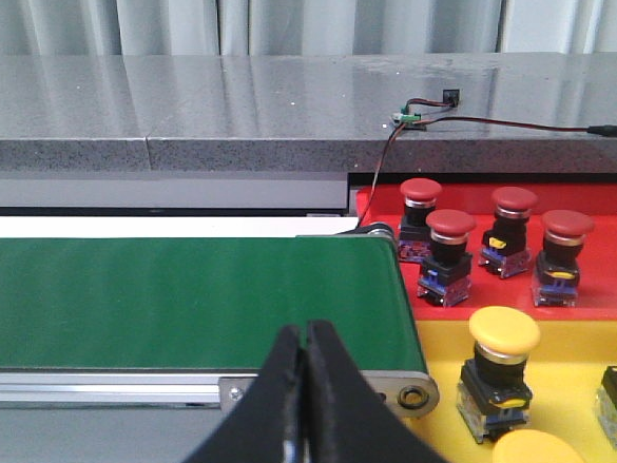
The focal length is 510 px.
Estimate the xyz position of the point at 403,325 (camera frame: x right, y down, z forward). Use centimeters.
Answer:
(5.5, 5.5, 30.3)

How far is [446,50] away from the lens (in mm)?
1129

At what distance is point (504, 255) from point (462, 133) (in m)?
0.162

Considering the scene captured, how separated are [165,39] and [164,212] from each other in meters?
0.672

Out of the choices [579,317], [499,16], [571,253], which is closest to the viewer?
[579,317]

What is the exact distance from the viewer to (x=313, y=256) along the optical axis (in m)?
0.377

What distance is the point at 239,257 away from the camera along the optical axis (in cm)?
37.8

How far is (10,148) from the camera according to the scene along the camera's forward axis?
56.8cm

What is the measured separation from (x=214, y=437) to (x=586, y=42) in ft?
3.991

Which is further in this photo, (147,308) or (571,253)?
(571,253)

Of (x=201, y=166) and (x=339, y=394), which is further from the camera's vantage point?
(x=201, y=166)

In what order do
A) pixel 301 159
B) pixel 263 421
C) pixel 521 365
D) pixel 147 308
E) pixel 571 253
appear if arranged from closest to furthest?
pixel 263 421, pixel 521 365, pixel 147 308, pixel 571 253, pixel 301 159

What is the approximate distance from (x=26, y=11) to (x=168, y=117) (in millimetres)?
741

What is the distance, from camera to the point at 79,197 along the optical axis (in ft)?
2.000

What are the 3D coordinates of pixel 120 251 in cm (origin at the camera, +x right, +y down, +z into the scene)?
(-14.1, 1.5, 38.8)

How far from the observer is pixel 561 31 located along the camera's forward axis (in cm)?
106.1

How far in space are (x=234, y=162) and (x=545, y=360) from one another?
0.357 meters

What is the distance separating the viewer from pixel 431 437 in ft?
1.032

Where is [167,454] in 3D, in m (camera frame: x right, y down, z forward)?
(-0.083, 0.131, 0.308)

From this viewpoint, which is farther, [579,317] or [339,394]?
[579,317]

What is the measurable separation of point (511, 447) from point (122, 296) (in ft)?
0.792

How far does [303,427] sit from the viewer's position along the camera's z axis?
8.4 cm

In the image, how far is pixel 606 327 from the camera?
363 mm
